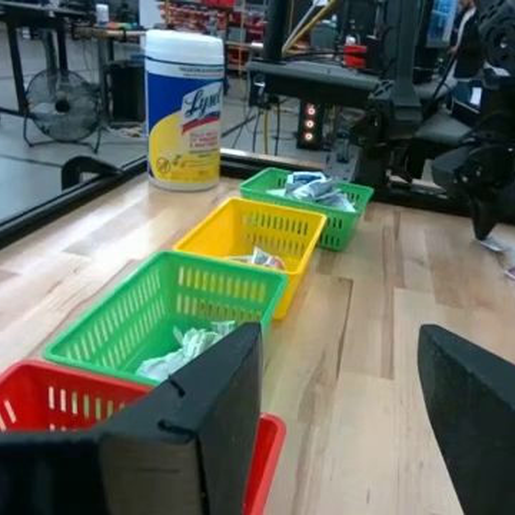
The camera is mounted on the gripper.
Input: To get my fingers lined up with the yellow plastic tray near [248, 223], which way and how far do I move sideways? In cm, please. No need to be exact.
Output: Left 7 cm.
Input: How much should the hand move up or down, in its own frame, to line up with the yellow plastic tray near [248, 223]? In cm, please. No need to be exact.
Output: Down 9 cm.
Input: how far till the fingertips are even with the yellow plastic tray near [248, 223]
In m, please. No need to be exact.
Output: 0.42 m.
